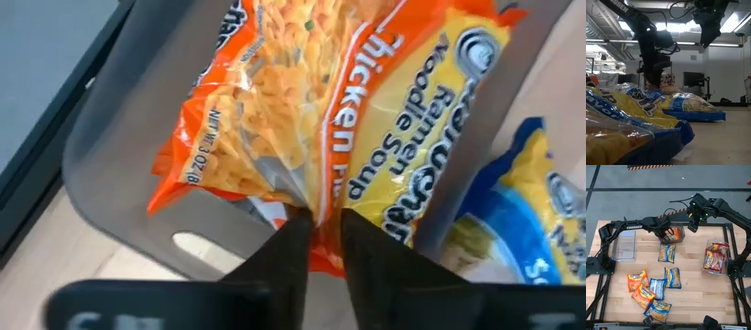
### Given the wrist camera frame, should the end effector be moved up or down to point directly at the orange chicken-flavor maruchan packet at (x=302, y=119)? Tell me briefly.
Needs to go up.

### Is the orange chicken-flavor maruchan packet at (x=302, y=119) left or right of the gripper, and by how much? Tell me briefly.
8 mm left, roughly.

